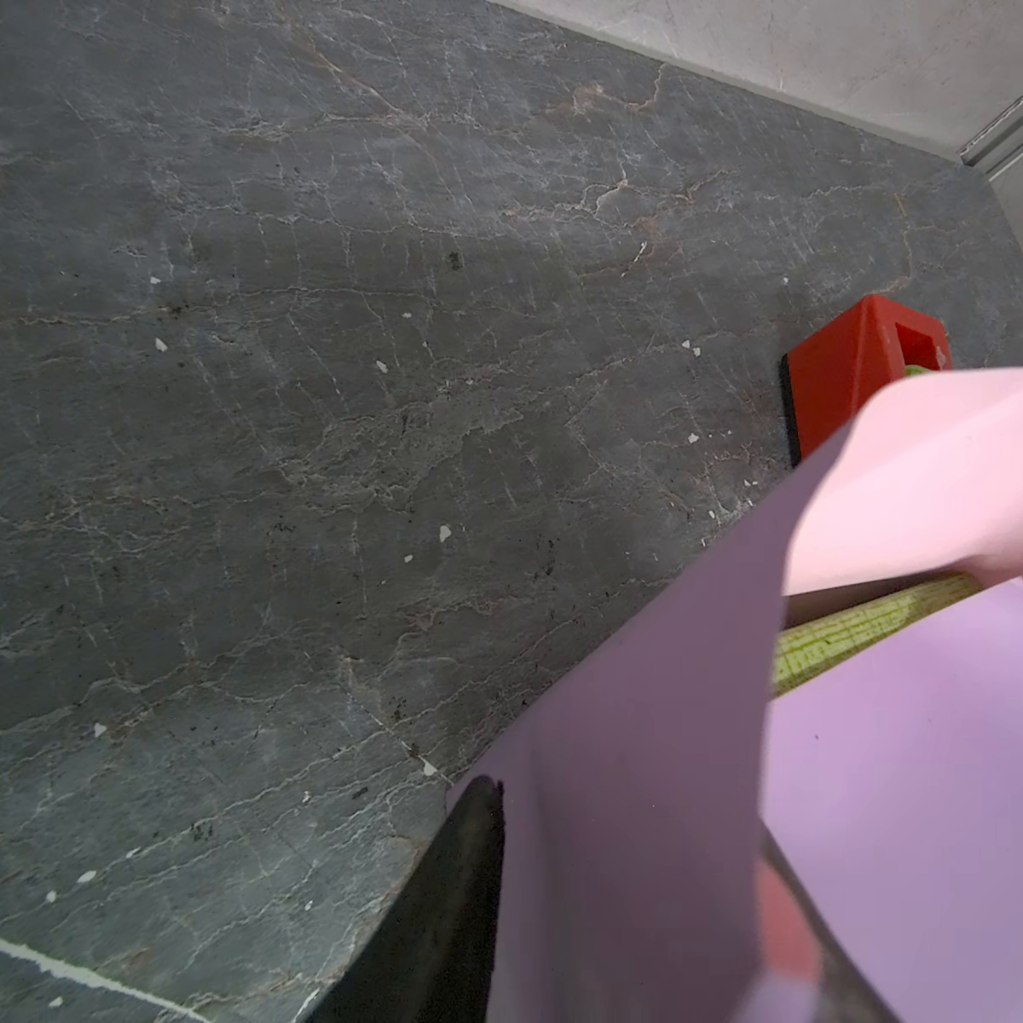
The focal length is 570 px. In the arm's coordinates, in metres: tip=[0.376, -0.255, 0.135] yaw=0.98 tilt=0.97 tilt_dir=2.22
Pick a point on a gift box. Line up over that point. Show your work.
Gift box: pixel (858, 636)
Where the gripper would land: (440, 792)
Error right in the picture ≈ 0.057 m
Error up in the picture ≈ 0.030 m
Picture right, in the arm's axes = (cos(yaw), sin(yaw)) = (cos(0.98), sin(0.98)) = (0.557, 0.830)
Picture up, in the arm's axes = (-sin(yaw), cos(yaw)) = (-0.830, 0.557)
Move = error right × picture right + error up × picture up = 0.057 × (0.557, 0.830) + 0.030 × (-0.830, 0.557) = (0.007, 0.064) m
New position = tip + move = (0.376, -0.255) + (0.007, 0.064) = (0.383, -0.191) m
Length of the move = √(0.007² + 0.064²) = 0.064 m
Lined up before moving (within 0.02 m)? 0.064 ≥ 0.02, so no
